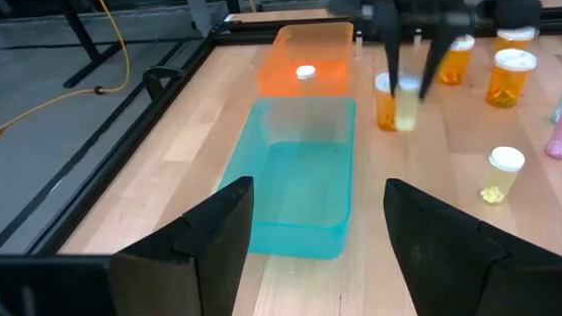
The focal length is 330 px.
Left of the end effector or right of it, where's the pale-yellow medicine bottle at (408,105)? Right
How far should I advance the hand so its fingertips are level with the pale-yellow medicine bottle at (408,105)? 0.25m
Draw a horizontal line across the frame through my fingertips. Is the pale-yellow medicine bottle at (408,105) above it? Yes
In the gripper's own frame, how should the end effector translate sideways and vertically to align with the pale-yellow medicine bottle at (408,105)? 0.12m to the right, then 0.03m down
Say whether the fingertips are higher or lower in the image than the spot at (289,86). Lower
